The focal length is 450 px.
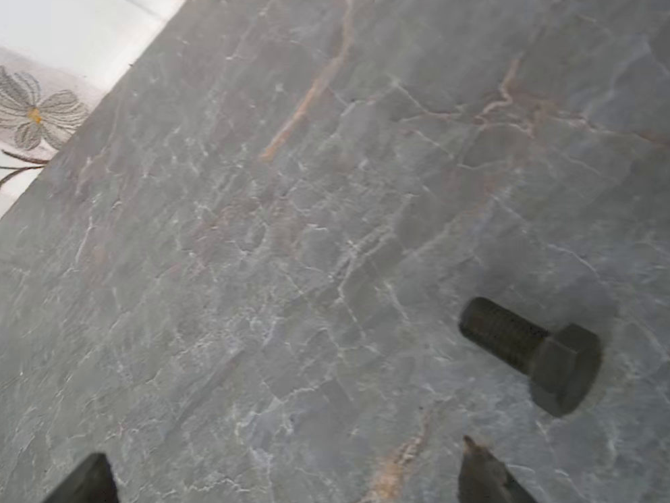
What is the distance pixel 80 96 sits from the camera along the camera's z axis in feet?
1.437

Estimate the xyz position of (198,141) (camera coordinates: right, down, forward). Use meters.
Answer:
(-0.096, -0.072, 0.305)

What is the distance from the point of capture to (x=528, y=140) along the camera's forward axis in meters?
0.184

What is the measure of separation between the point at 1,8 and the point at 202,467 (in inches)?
14.97

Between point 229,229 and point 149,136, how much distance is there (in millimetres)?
132

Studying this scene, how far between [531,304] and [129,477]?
253 mm

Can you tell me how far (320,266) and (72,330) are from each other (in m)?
0.250

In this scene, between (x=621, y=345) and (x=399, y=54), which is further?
(x=399, y=54)

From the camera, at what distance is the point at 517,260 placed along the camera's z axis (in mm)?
179

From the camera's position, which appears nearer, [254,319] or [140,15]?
[254,319]

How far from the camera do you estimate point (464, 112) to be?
0.656 ft

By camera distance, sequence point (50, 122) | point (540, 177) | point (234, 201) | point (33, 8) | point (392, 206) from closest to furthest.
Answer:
point (540, 177)
point (392, 206)
point (234, 201)
point (33, 8)
point (50, 122)

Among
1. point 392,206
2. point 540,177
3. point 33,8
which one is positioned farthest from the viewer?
point 33,8

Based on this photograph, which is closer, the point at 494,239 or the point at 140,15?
the point at 494,239

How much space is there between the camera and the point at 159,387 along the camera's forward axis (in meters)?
0.281

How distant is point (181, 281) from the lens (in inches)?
11.29

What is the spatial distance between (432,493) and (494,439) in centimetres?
3.1

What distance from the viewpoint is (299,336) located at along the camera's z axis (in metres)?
0.228

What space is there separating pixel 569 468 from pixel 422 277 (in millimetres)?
77

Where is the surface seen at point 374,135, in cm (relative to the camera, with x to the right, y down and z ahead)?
(1.8, -5.4, 22.4)

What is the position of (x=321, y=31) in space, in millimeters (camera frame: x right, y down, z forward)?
(-8, -119, 257)

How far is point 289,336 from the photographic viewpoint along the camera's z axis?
232 millimetres

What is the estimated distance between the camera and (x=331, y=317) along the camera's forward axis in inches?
8.64
